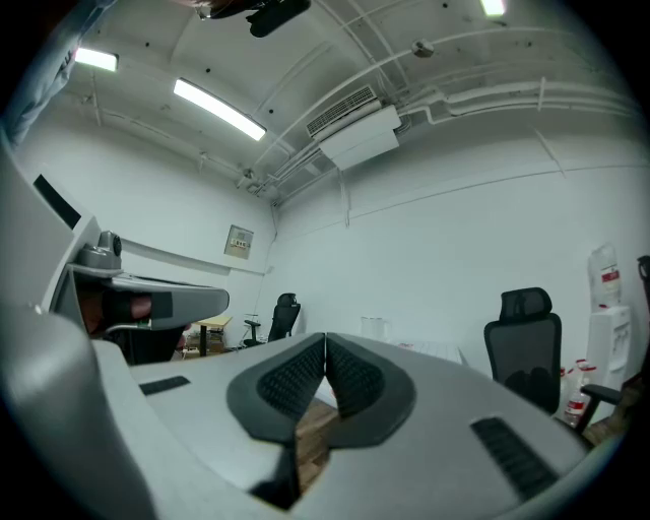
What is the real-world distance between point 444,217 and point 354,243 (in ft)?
2.696

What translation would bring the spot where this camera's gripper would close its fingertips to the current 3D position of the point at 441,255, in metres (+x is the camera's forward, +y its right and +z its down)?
(0.870, 0.831, -0.067)

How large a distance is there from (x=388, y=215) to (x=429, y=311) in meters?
0.881

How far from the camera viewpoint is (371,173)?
1604 mm

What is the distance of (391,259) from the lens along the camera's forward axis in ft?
3.994

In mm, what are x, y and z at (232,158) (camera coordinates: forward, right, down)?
(1690, -1342, -1363)

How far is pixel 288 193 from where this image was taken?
2.438 metres

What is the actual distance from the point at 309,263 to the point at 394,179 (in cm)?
132.5

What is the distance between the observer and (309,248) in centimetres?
188.1

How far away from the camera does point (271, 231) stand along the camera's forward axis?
2.509m

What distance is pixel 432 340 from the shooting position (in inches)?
33.76

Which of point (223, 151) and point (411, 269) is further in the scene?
point (223, 151)

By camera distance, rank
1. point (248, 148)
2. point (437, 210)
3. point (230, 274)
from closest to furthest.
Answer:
point (437, 210), point (248, 148), point (230, 274)

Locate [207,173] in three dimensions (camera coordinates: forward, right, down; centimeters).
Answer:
(170.8, -176.3, -122.4)

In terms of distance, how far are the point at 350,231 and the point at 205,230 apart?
1909 mm

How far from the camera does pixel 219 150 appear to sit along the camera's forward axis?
1.525 m

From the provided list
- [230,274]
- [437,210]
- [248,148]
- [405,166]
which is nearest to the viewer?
[437,210]

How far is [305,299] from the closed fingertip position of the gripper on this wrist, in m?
1.672

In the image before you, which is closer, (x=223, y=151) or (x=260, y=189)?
(x=223, y=151)

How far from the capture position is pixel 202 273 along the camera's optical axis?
5.584ft

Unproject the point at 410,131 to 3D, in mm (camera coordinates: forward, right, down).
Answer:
(1388, 975, -1504)

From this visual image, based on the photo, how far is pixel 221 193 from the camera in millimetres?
1887

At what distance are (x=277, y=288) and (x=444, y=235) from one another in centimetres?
202.3

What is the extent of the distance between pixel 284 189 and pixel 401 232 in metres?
1.963

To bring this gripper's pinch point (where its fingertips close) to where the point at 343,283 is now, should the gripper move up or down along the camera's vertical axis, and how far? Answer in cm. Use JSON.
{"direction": "down", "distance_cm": 20.2}

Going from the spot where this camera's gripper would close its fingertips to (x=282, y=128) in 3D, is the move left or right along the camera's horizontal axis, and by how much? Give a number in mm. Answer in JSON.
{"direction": "left", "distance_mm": 518}

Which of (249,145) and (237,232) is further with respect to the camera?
(237,232)
